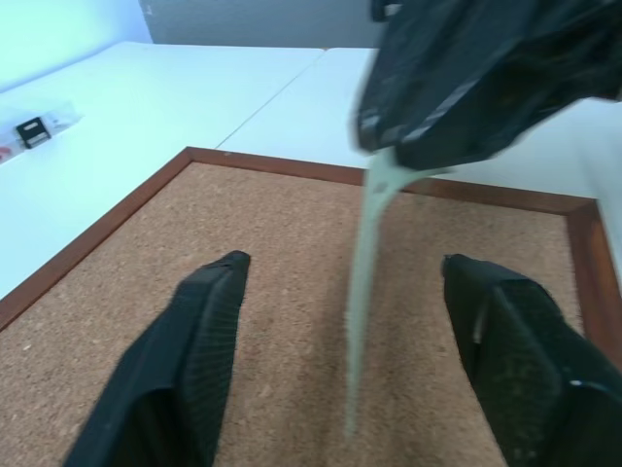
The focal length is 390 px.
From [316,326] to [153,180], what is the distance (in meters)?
0.183

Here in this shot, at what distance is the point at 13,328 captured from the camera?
18.9cm

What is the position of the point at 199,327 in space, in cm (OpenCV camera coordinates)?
(-1.9, 1.6, 6.6)

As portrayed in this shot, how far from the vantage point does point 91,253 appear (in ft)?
0.748

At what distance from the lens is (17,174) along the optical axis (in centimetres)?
33.5

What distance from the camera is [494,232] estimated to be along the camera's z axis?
21.5cm

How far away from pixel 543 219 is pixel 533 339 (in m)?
0.189

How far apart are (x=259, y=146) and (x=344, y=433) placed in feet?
0.837

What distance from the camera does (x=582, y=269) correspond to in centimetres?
19.1

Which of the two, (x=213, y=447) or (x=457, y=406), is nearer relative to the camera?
(x=213, y=447)

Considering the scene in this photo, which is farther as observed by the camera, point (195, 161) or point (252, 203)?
point (195, 161)

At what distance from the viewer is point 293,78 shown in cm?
47.0

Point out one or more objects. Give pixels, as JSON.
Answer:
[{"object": "green note", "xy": [364, 293]}]

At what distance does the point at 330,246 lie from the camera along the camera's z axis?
0.214 meters

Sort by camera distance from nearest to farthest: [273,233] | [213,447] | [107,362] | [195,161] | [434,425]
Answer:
[213,447] → [434,425] → [107,362] → [273,233] → [195,161]

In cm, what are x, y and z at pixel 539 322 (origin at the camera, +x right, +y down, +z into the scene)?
(3.9, 1.5, 6.4)

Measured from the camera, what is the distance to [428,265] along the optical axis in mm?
198

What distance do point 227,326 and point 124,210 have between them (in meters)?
0.212
